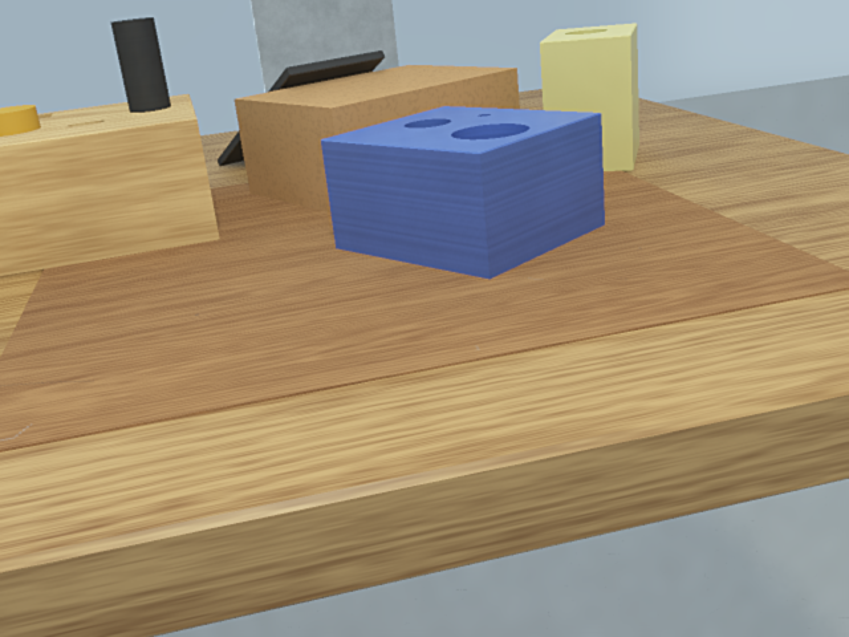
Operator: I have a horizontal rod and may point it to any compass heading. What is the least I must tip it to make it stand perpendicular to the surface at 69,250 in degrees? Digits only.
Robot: 0
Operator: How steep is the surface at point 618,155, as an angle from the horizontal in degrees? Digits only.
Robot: 90
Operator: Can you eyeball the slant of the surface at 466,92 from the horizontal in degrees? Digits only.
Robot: 90
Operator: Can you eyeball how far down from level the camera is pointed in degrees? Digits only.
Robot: 21
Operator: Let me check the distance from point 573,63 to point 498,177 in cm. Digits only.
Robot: 15.9
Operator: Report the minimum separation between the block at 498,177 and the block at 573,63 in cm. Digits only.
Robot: 6.8
